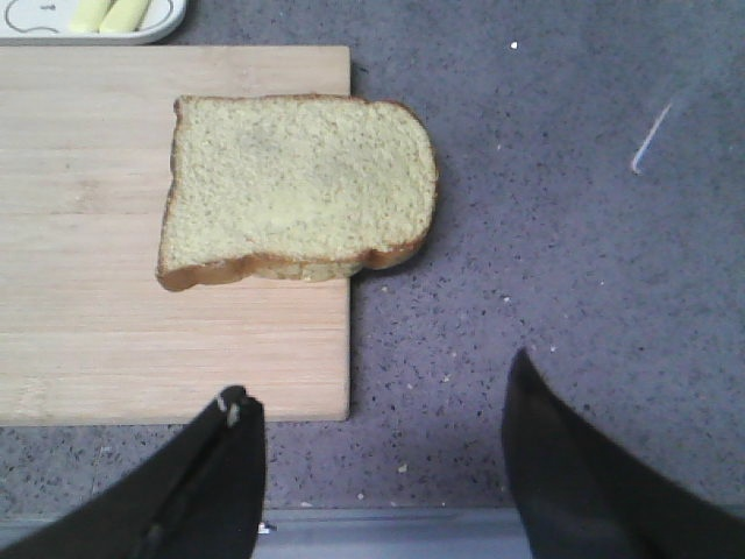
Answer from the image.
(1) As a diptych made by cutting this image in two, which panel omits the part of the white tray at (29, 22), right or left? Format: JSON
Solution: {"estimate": "right"}
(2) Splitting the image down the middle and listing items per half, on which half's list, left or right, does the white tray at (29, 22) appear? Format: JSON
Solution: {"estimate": "left"}
